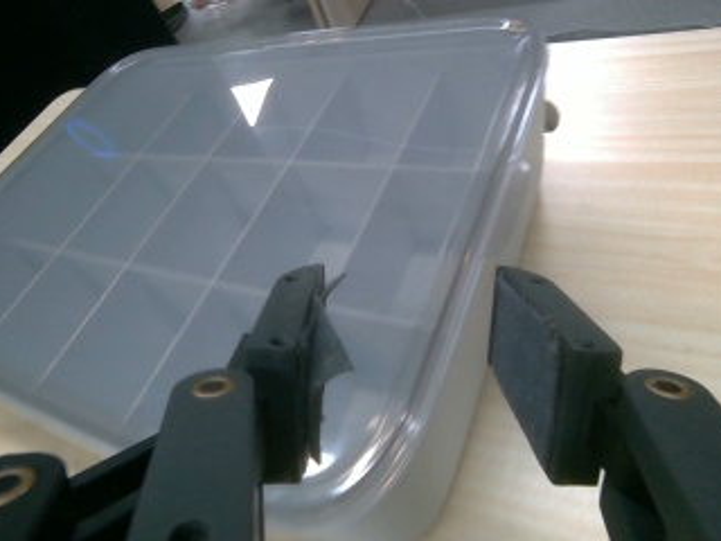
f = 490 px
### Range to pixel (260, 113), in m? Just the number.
0.271

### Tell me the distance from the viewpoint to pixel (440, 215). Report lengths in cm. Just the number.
18.9

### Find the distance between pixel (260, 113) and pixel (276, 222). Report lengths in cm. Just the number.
8.6

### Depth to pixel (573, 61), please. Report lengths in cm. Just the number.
32.7

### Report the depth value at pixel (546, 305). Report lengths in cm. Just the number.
8.4

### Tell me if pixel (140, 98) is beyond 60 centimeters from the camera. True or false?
false

